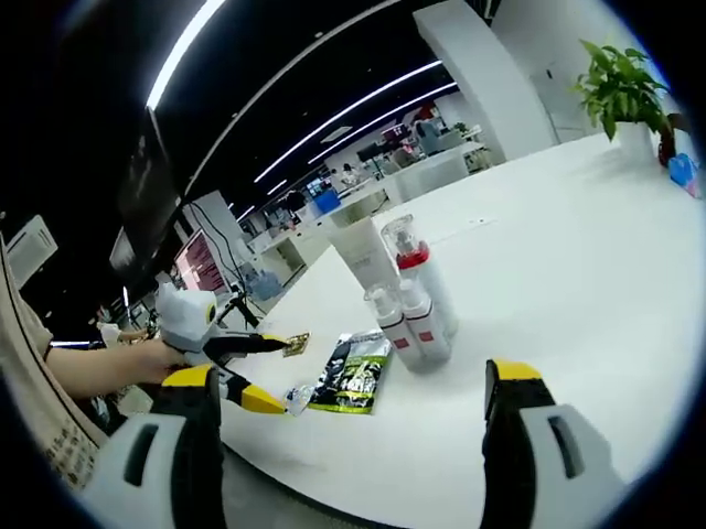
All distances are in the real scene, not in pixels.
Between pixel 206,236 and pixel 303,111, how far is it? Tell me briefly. ~13.5 ft
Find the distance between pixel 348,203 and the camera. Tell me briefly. 9.5 ft.
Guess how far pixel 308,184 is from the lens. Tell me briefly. 17.9 ft from the camera.
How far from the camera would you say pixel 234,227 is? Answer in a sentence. It's about 15.2 ft away.
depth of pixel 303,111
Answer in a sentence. The depth is 11.9 ft.
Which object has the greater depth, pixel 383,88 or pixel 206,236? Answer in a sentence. The more distant is pixel 383,88.
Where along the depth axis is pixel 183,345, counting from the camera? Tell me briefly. 0.7 ft from the camera.
